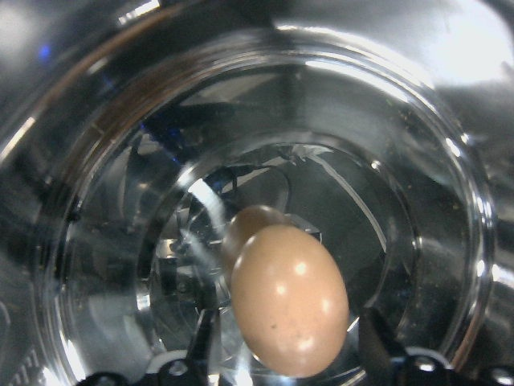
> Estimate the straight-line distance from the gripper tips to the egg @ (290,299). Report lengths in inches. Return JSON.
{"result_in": 1.4}
